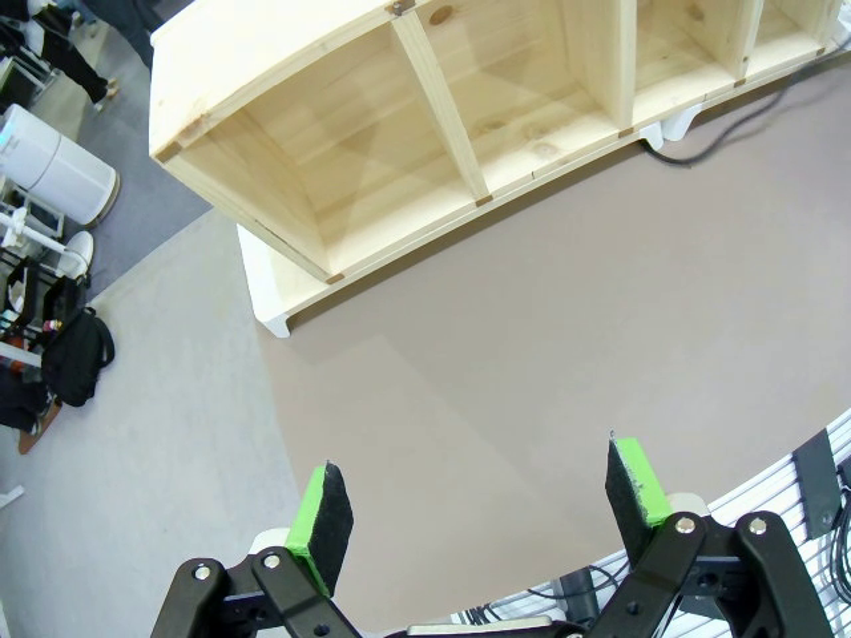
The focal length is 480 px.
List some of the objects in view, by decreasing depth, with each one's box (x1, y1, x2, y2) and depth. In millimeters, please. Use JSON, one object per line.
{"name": "white cylindrical air purifier", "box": [0, 105, 120, 226], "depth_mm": 1767}
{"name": "black backpack", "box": [41, 307, 114, 407], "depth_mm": 1729}
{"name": "wooden cubby shelf", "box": [150, 0, 840, 315], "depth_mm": 592}

